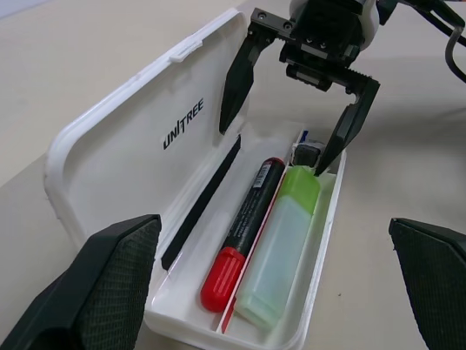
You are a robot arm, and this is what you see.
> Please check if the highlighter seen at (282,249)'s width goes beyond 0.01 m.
yep
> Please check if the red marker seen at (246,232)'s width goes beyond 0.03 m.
nope
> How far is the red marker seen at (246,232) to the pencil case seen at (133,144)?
0.080 m
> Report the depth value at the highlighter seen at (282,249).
0.193 m
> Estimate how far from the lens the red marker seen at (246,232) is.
0.201 m
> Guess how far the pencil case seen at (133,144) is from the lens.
0.157 m
